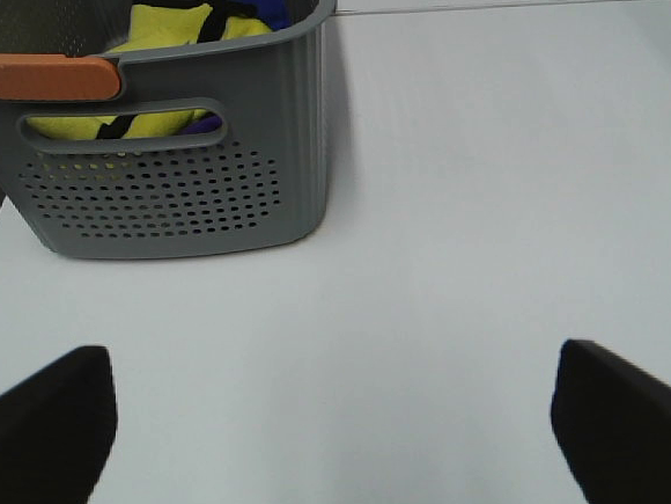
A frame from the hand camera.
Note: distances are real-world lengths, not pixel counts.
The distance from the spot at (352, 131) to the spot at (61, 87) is 10 in.
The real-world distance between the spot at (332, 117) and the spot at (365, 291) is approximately 7 in.
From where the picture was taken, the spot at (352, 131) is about 19 in away.
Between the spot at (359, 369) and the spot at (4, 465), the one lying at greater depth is the spot at (359, 369).
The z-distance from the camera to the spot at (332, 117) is 20 in.
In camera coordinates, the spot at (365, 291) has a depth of 15 in.
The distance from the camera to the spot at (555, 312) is 15 in.
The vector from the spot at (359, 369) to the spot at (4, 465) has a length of 11 in.
